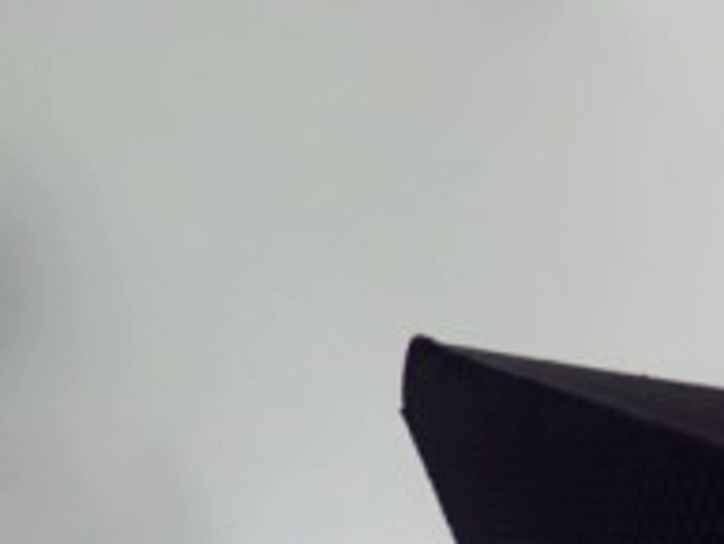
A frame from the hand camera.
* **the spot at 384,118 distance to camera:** 256 millimeters
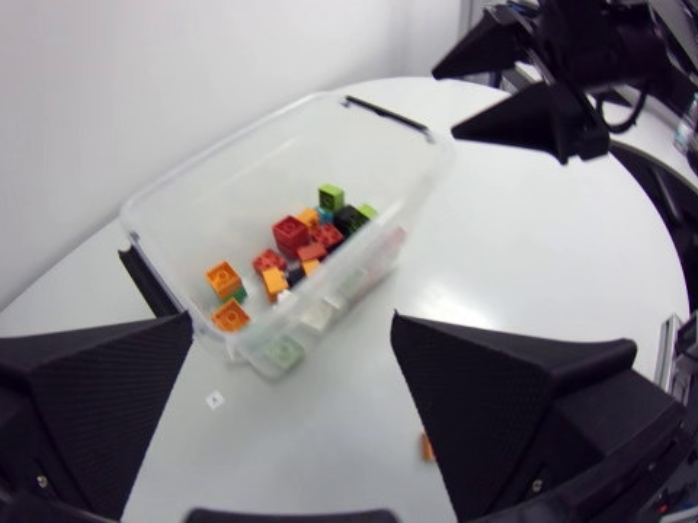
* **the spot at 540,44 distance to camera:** 167 millimeters
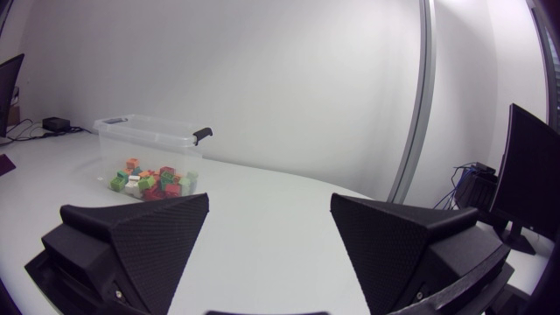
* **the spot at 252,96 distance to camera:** 755 millimeters
